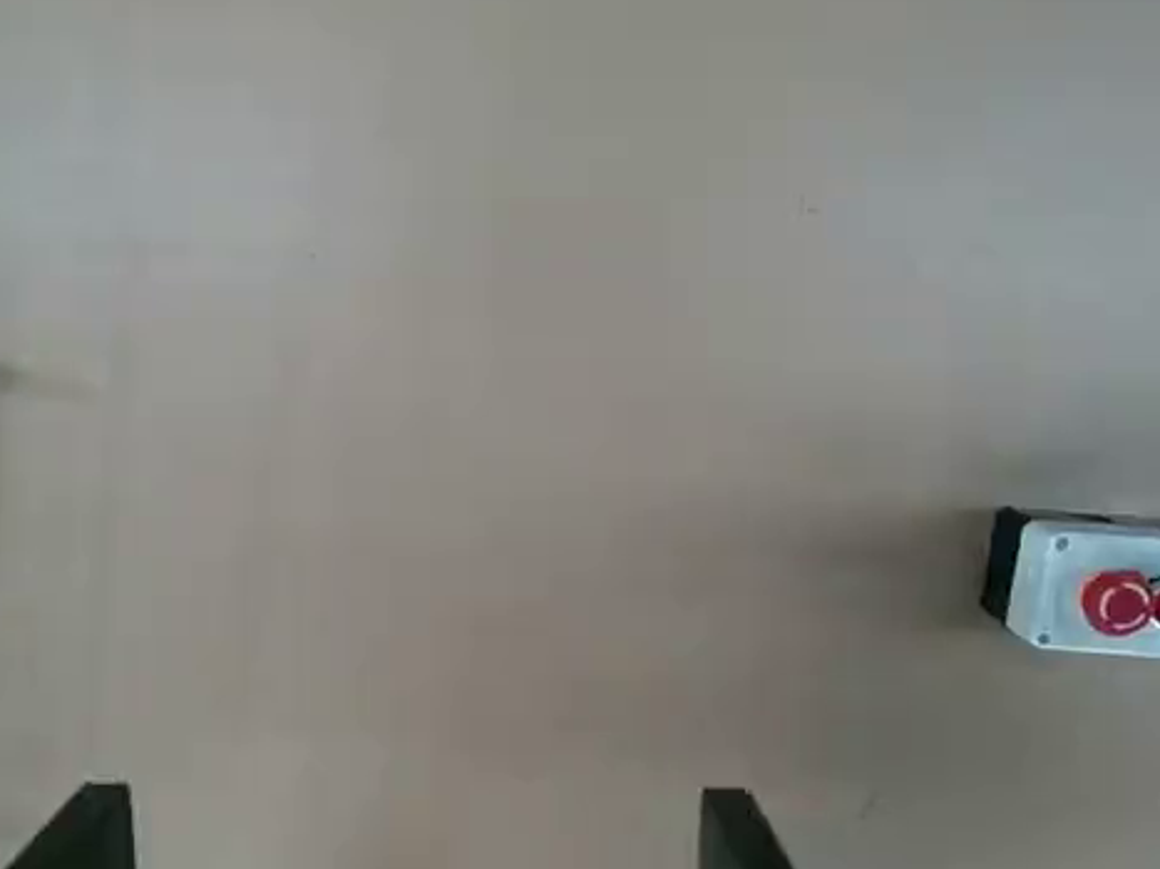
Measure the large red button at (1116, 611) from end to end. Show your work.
Physical span ≈ 3.5 cm
Edge pixels: (1116, 572), (1116, 634)
Span in pixels = 634 − 572 = 62 px
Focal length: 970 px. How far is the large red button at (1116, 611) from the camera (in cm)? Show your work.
Distance from the camera = focal length × physical span ÷ span in pixels = 970 × 3.5 ÷ 62 = 54.8 cm
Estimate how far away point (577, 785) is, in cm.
66.3
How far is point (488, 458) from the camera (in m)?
0.619
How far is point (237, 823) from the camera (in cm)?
67.7
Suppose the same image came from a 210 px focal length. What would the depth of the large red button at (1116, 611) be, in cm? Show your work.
Distance from the camera = focal length × physical span ÷ span in pixels = 210 × 3.5 ÷ 62 = 11.9 cm
